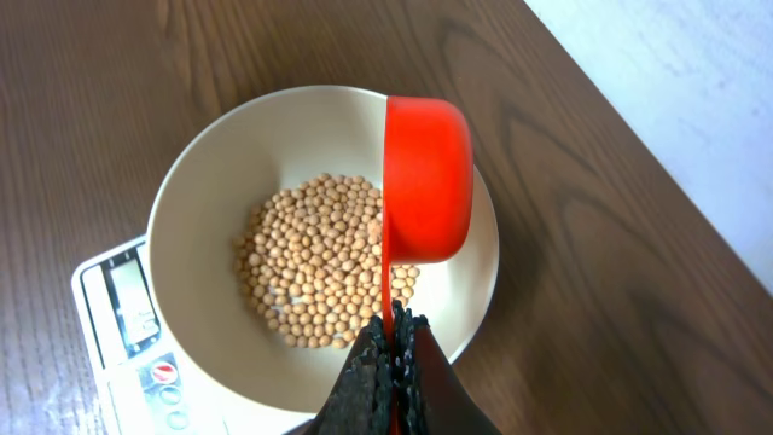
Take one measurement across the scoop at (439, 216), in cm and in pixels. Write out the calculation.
Actual size ≈ 2.5 cm
Edges: (383, 216), (470, 217)
Size in the image = √((470 − 383)² + (217 − 216)²) = 87 px
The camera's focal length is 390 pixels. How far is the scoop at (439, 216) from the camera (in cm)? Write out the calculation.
Depth = focal length × actual size ÷ size in the image = 390 × 2.5 ÷ 87 = 11.2 cm
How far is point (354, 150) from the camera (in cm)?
25.4
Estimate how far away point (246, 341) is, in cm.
20.4
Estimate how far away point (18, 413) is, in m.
0.231
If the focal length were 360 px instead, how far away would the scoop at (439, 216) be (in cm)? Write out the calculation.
Depth = focal length × actual size ÷ size in the image = 360 × 2.5 ÷ 87 = 10.3 cm
